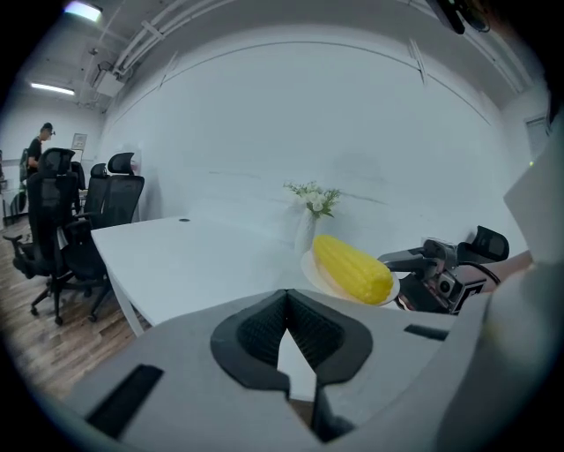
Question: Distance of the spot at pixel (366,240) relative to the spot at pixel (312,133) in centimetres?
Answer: 62.4cm.

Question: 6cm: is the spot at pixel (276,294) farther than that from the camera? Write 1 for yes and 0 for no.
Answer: 1

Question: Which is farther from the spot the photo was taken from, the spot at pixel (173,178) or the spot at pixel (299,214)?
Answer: The spot at pixel (173,178).

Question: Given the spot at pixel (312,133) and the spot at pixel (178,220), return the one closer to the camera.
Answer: The spot at pixel (312,133).

